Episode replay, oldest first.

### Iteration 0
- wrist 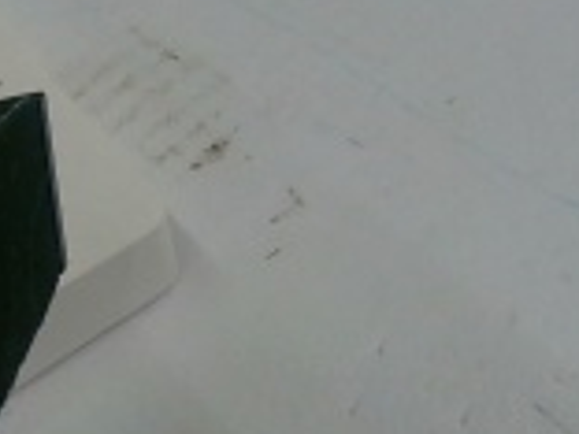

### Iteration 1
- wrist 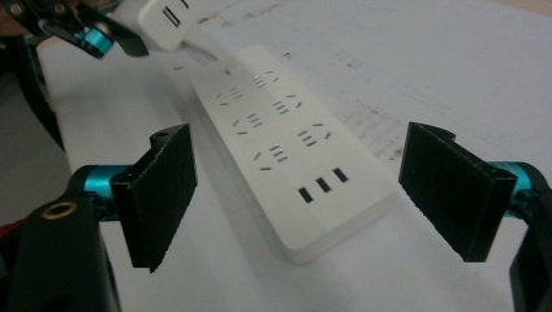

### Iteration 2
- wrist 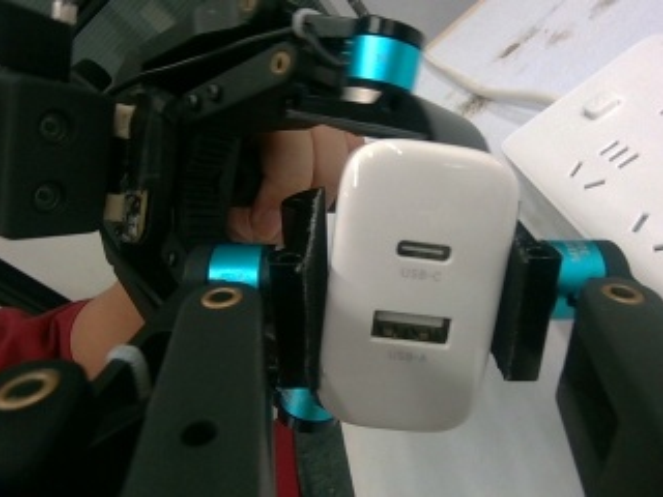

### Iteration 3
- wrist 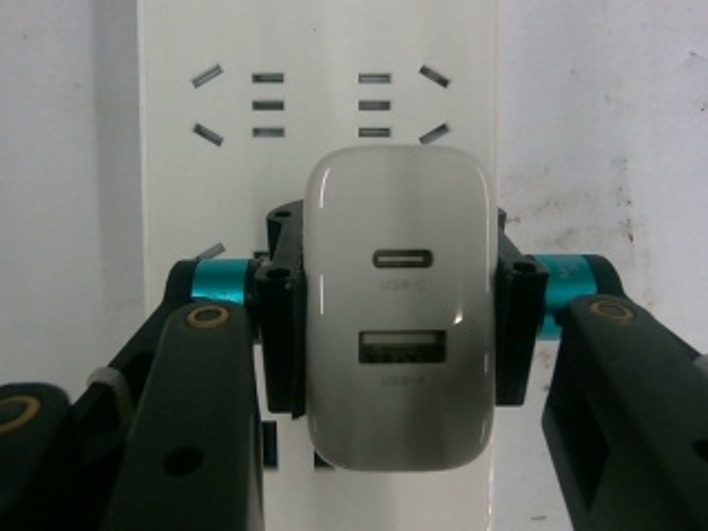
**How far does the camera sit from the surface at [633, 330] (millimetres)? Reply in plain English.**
Somewhere near 61mm.

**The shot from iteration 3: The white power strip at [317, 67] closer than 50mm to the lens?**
no

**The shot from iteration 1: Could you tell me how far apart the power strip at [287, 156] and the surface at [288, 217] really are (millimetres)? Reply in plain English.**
About 48mm apart.

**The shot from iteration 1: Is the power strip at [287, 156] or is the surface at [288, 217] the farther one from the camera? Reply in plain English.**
My answer is the power strip at [287, 156].

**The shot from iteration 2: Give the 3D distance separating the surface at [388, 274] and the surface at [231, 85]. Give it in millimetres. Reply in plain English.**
70mm or so.

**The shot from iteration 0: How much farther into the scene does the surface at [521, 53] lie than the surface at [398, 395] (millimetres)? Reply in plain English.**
Close to 81mm.

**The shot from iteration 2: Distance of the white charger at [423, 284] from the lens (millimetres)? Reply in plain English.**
The white charger at [423, 284] sits about 86mm away.

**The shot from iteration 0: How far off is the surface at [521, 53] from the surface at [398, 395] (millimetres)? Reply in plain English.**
~144mm

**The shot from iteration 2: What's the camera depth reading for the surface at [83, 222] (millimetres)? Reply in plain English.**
144mm or so.

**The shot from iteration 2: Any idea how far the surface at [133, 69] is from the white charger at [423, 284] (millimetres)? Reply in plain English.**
roughly 127mm

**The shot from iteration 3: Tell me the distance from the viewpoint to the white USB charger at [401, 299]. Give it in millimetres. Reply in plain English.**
Roughly 62mm.

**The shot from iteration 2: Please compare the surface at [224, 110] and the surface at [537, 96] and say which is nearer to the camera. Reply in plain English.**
Looks like the surface at [224, 110].

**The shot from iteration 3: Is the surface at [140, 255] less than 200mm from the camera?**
yes

